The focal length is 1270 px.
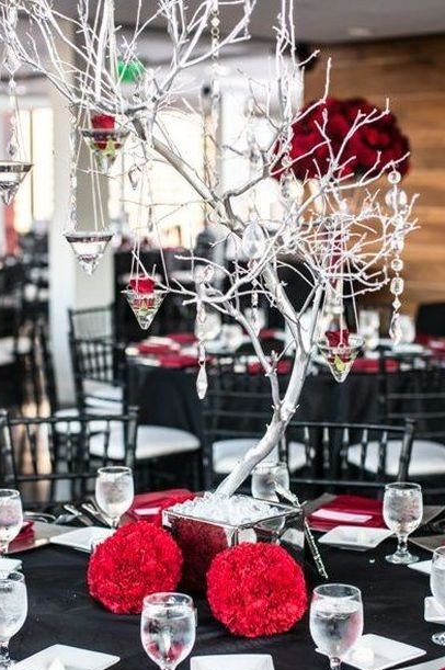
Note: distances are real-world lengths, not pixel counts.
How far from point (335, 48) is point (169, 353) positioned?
232 inches

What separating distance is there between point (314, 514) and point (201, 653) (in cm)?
90

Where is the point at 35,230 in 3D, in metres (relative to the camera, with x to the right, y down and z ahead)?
(-2.35, -1.31, 16.04)

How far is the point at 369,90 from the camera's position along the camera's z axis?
35.9 ft

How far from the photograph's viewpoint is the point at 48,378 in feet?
23.7

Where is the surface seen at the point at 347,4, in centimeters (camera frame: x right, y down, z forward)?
(83, -218, 837)

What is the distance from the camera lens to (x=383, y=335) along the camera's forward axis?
772 cm

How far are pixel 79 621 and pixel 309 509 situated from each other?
0.91 m

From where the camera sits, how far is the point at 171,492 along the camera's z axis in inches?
133

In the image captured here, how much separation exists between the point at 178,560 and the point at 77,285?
20.8 feet

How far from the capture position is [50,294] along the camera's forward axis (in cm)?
888

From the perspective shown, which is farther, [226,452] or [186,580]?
[226,452]

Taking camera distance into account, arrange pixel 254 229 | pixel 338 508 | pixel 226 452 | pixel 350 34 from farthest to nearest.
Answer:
pixel 350 34 > pixel 226 452 > pixel 338 508 > pixel 254 229

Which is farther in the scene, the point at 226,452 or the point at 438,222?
the point at 438,222

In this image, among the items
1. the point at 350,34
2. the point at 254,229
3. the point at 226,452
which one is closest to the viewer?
the point at 254,229

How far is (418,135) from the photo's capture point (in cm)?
1054

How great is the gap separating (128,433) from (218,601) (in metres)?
1.74

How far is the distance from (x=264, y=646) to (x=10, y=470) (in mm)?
1470

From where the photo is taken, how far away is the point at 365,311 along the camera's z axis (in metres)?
6.52

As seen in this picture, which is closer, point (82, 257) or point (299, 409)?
point (82, 257)

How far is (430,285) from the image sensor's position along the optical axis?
416 inches

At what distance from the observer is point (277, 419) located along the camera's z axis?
2.52 meters

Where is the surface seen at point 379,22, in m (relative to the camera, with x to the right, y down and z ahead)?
(1.16, -2.31, 9.37)
